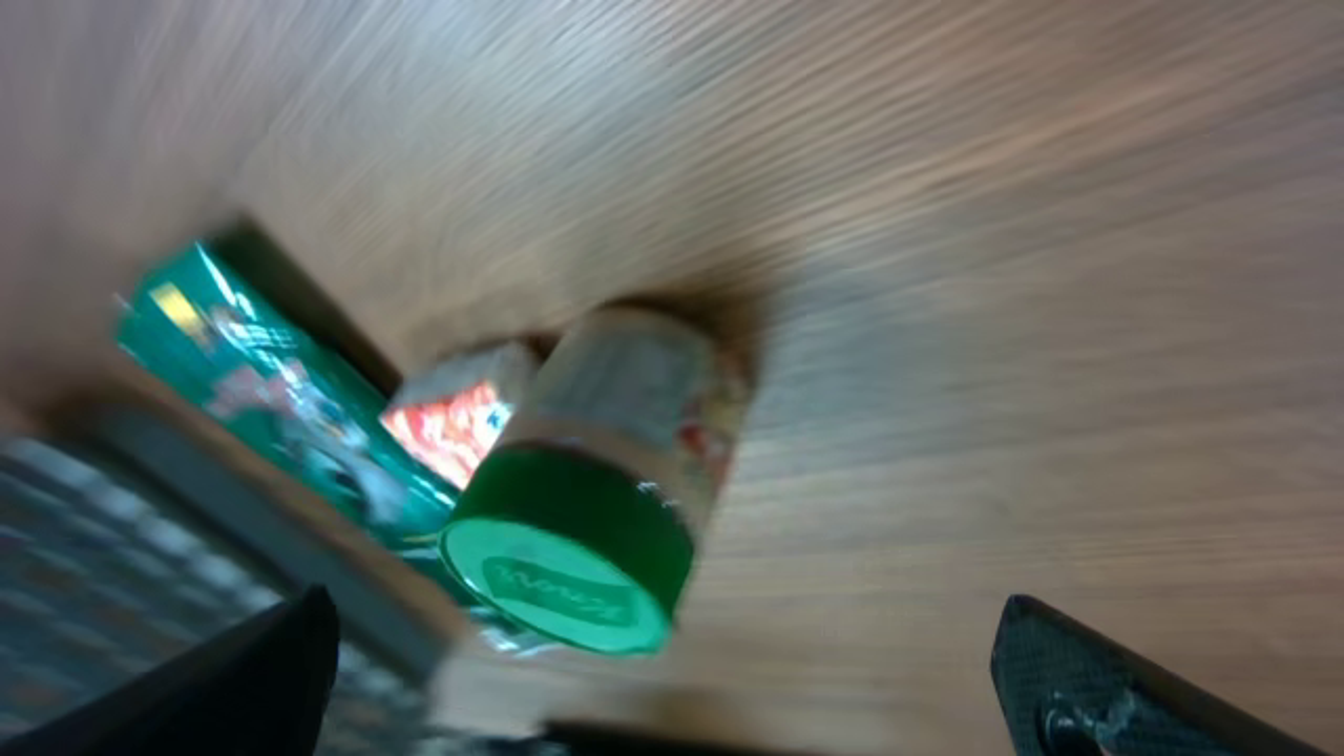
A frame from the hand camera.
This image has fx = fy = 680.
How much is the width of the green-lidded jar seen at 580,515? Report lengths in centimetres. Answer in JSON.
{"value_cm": 5.7}

